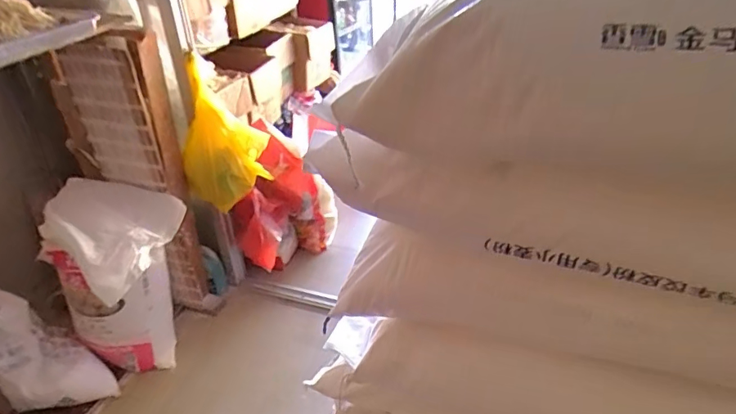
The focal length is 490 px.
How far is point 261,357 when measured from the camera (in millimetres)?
1798

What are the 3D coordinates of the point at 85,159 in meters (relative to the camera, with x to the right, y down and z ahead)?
(-0.928, -0.157, 1.593)

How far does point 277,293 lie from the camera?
2008 mm

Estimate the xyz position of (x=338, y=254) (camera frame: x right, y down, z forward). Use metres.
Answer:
(-0.127, 0.209, 2.124)

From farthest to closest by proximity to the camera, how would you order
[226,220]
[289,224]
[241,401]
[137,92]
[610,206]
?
[289,224], [226,220], [241,401], [137,92], [610,206]

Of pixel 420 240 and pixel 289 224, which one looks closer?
pixel 420 240

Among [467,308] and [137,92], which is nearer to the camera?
[467,308]

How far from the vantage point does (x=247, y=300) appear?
6.573ft

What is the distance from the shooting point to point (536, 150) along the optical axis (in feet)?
1.338

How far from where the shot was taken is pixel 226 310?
6.406ft

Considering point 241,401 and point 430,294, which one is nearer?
point 430,294

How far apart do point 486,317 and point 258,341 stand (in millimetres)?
1499

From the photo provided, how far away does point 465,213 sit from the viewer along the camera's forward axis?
17.95 inches

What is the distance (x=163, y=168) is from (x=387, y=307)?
1210 mm

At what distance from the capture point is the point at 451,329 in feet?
1.790

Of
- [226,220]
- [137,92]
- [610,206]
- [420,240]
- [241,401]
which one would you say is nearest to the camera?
[610,206]

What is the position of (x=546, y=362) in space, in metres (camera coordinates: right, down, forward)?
(0.190, 0.166, 0.516)

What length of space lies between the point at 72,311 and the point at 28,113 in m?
0.747

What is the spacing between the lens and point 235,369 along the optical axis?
1781mm

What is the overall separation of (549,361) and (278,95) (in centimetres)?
207.5

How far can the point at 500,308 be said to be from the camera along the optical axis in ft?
1.668

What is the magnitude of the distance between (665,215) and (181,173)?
150.8 centimetres

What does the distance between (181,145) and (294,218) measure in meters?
0.578
